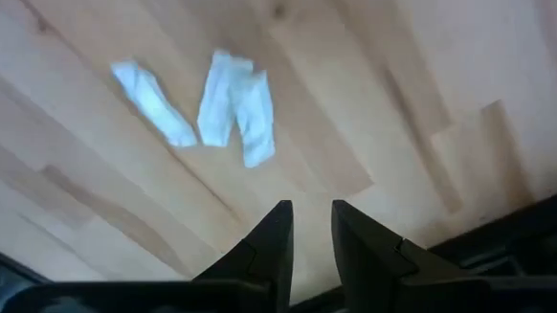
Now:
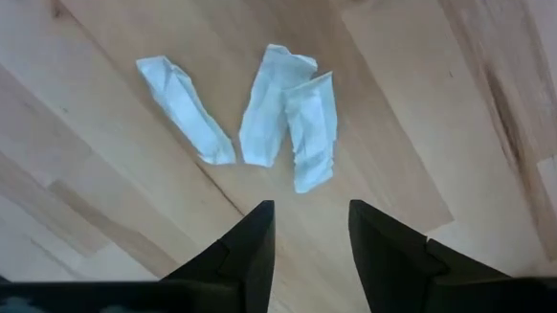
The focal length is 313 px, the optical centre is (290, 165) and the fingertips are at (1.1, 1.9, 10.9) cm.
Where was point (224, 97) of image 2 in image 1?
[183, 92]
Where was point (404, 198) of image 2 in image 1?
[332, 169]
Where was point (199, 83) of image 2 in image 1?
[163, 82]
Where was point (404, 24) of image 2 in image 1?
[318, 36]
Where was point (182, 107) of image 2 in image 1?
[150, 102]
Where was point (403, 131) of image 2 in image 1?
[325, 115]
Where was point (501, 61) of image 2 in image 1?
[394, 62]
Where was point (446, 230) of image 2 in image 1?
[368, 194]
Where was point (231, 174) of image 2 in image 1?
[194, 154]
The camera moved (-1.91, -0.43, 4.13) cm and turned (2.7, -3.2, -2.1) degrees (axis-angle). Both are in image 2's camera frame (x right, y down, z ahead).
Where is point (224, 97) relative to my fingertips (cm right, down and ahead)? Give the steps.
Match in image 1: (183, 92)
Lens distortion: small
Without the rotation = (183, 92) rotated by (-2.7, 3.2, 2.1) degrees = (206, 105)
Disparity in x = 206 - 224 = -18 px
Pixels from centre = 206 - 290 = -84 px
Depth = (focal length · move right - pixels from centre · move ahead) / disparity = (313 · (-1.91) - (-84) · 4.13) / (-18) = (-597.83 - (-346.92)) / (-18) = -250.91 / (-18) = 13.9 cm
Right of the camera = (x - centre x) · depth / focal length = (224 - 290) · 13.9 / 313 = -2.9 cm
Down from the camera = (y - centre y) · depth / focal length = (97 - 165) · 13.9 / 313 = -3.0 cm
Offset = (right, down, depth) - fingertips = (-2.9, -3.0, 13.9) - (1.1, 1.9, 10.9) = (-4.0, -4.9, 3.0) cm
Between the fingers? no
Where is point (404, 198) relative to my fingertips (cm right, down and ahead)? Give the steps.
Match in image 1: (332, 169)
Lens distortion: small
Without the rotation = (332, 169) rotated by (-2.7, 3.2, 2.1) degrees = (350, 186)
Disparity in x = 350 - 404 = -54 px
Pixels from centre = 350 - 290 = 60 px
Depth = (focal length · move right - pixels from centre · move ahead) / disparity = (313 · (-1.91) - 60 · 4.13) / (-54) = (-597.83 - 247.8) / (-54) = -845.63 / (-54) = 15.7 cm
Right of the camera = (x - centre x) · depth / focal length = (404 - 290) · 15.7 / 313 = 5.7 cm
Down from the camera = (y - centre y) · depth / focal length = (198 - 165) · 15.7 / 313 = 1.7 cm
Offset = (right, down, depth) - fingertips = (5.7, 1.7, 15.7) - (1.1, 1.9, 10.9) = (4.6, -0.2, 4.8) cm
Between the fingers? no
